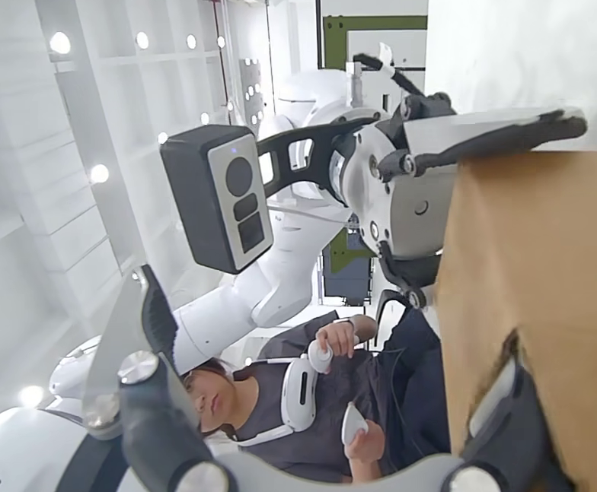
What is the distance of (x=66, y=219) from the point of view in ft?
15.804

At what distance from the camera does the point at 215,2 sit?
697.4cm

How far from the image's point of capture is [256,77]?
719.7cm

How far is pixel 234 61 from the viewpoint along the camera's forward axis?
7216 millimetres

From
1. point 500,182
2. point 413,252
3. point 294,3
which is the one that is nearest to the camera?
point 500,182

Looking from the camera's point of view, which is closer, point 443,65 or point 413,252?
point 413,252

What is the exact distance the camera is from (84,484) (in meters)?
0.078

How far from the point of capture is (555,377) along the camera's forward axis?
0.064m

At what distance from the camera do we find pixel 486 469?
5.6 cm

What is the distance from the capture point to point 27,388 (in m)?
4.212

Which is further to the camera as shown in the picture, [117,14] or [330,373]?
[117,14]

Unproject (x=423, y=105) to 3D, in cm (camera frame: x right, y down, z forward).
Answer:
(5.3, -6.2, 15.1)

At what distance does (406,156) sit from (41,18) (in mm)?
6253

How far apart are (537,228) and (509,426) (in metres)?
0.052

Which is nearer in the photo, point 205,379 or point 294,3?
point 205,379

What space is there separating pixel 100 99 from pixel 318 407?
541.5cm

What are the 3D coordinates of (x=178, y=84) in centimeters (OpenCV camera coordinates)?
(-208.1, -279.0, 645.9)

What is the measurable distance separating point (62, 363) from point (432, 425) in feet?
2.062

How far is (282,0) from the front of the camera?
618.0 centimetres

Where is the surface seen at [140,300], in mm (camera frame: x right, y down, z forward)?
(-44, 15, 106)

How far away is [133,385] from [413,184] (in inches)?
5.47

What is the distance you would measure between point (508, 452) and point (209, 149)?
0.144 meters

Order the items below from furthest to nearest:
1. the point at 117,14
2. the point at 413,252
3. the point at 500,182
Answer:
1. the point at 117,14
2. the point at 413,252
3. the point at 500,182
